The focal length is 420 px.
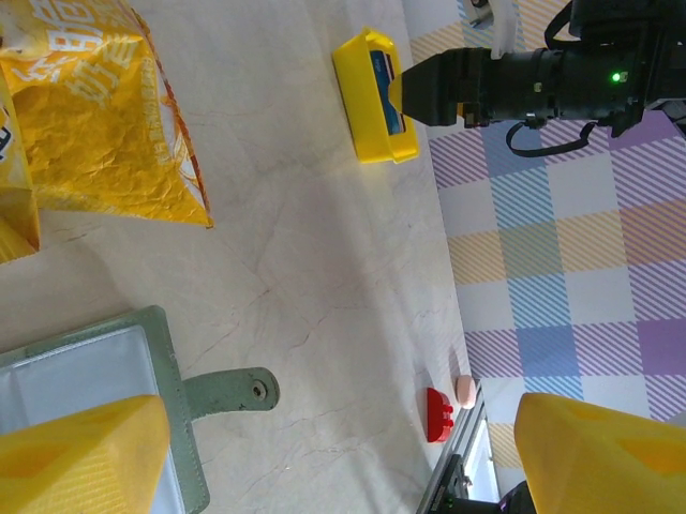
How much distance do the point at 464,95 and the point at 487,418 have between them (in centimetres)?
62.2

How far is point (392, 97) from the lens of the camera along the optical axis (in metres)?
0.404

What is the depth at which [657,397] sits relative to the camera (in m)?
0.642

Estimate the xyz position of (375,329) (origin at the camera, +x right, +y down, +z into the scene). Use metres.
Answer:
(0.038, 0.070, 0.415)

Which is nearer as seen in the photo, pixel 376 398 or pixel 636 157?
pixel 376 398

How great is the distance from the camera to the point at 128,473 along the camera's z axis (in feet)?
0.255

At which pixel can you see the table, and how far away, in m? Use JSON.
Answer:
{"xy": [322, 247], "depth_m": 0.349}

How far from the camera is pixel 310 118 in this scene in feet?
1.185

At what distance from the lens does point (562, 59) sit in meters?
0.332

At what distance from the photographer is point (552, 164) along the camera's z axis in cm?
66.2

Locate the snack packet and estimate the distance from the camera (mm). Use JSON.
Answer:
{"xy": [103, 118], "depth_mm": 138}

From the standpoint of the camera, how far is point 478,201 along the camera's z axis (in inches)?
28.44

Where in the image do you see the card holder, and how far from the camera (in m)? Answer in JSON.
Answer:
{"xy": [174, 366], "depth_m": 0.199}

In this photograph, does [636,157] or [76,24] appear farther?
[636,157]

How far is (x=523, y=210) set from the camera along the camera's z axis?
692 mm

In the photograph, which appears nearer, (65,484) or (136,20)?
(65,484)

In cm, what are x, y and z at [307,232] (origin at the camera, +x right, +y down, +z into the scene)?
(-2.4, -2.0, 33.3)

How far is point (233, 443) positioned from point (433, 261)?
17.29 inches

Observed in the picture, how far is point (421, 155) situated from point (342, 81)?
0.255 meters

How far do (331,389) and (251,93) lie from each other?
229 millimetres
